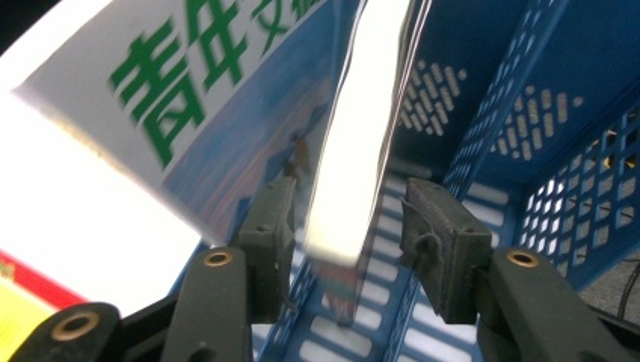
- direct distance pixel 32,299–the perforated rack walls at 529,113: 0.495 m
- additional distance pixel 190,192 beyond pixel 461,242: 0.114 m
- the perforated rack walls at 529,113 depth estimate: 0.260 m
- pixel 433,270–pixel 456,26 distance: 0.202 m
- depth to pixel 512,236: 0.322 m
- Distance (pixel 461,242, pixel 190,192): 0.155 m
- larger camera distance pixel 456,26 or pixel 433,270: pixel 456,26
